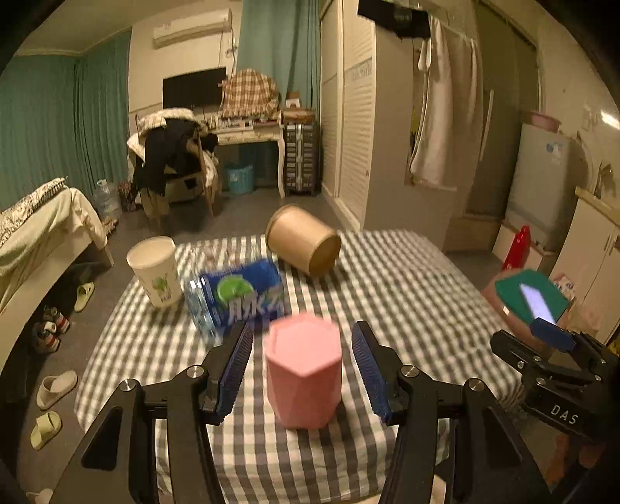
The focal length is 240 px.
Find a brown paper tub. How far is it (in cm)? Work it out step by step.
Position in the image: (295, 235)
Opposite edges: (270, 219), (335, 261)
Size in the image = √((335 - 270)² + (261 - 219)²) = 77 px
Physical size ≈ 11.4 cm
Distance = focal length × physical size / size in the image = 240 × 11.4 / 77 = 35.5 cm
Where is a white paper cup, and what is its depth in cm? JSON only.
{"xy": [147, 256], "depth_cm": 28.1}
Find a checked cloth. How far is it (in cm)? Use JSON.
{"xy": [395, 280], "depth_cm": 34.2}
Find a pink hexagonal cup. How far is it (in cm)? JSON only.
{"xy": [302, 349], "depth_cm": 13.9}
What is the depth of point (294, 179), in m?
2.124
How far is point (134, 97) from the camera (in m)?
1.716
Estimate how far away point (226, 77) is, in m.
1.777
